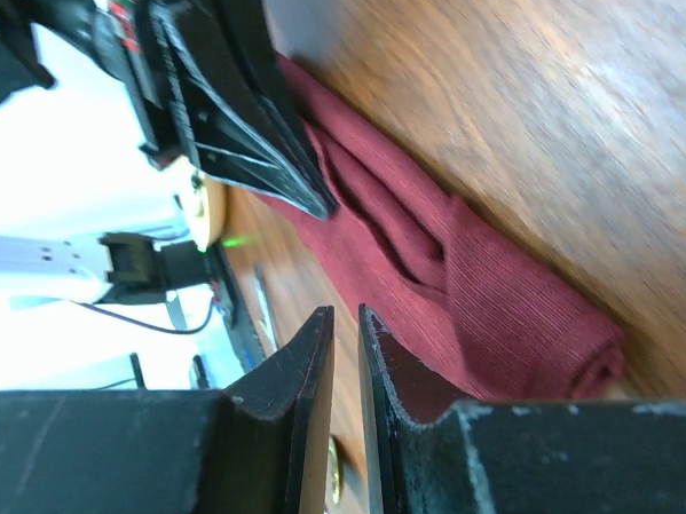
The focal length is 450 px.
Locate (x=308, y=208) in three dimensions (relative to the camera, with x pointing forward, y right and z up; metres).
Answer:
(0.247, -0.019, 0.026)

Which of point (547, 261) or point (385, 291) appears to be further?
point (385, 291)

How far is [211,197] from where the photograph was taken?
1.574 ft

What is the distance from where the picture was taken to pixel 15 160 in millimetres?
703

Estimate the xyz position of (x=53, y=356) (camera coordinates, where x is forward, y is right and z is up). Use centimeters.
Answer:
(242.5, -156.4, -53.8)

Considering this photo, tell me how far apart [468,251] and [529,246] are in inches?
0.76

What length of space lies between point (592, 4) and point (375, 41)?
0.10m

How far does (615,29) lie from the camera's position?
0.11 m

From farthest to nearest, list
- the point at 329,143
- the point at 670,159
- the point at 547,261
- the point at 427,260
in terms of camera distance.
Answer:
the point at 329,143, the point at 427,260, the point at 547,261, the point at 670,159

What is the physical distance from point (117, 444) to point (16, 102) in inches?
30.77

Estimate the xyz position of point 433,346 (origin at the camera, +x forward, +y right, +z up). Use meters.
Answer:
(0.178, 0.036, -0.035)

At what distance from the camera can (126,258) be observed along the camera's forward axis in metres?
0.53

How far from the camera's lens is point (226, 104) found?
8.09 inches

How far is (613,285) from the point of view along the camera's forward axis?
4.79 inches

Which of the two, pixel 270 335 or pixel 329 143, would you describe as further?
pixel 270 335

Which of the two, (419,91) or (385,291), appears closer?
(419,91)

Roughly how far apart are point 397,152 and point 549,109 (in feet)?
0.23

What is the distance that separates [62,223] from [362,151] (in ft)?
2.73

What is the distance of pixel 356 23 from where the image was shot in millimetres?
206

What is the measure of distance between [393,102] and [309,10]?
92mm

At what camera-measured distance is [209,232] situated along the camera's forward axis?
51.2cm

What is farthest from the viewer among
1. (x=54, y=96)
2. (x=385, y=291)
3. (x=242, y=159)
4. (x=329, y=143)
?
(x=54, y=96)

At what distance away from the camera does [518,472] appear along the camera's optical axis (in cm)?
3.2
